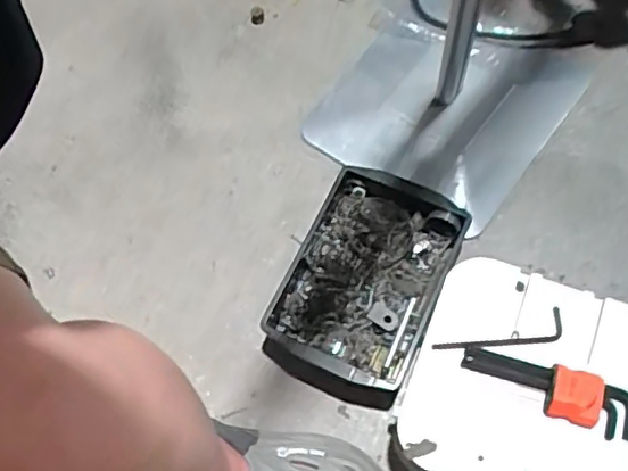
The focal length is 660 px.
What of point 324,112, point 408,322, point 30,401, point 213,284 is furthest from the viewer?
point 324,112

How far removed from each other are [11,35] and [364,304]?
0.57 m

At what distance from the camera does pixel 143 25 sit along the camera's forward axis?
1.10 meters

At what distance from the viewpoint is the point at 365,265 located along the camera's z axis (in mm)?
813

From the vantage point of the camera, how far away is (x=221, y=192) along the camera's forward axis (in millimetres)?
927

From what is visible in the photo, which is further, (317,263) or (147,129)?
(147,129)

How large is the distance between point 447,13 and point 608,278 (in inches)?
17.61

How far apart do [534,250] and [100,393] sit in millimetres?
663

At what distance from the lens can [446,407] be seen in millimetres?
696

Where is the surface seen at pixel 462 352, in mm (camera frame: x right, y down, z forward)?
(158, 124, 706)

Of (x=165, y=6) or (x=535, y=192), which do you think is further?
(x=165, y=6)

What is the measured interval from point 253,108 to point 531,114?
40.6 cm

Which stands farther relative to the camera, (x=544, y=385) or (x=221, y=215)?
(x=221, y=215)

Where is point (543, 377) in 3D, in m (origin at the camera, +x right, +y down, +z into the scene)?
(0.235, 0.145, 0.681)

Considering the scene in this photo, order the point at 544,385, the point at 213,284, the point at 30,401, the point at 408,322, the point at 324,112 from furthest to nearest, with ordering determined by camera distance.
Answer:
the point at 324,112 → the point at 213,284 → the point at 408,322 → the point at 544,385 → the point at 30,401

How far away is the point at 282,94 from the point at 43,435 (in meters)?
0.76

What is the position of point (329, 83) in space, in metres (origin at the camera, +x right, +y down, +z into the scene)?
(0.023, -0.224, 0.980)

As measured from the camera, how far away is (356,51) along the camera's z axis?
3.225 feet

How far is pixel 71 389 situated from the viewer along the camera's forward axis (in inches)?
12.29

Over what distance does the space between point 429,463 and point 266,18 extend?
68.4 centimetres

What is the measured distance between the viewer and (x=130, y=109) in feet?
3.17

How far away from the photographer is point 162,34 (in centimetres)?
106.4

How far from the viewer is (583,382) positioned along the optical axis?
0.67 meters
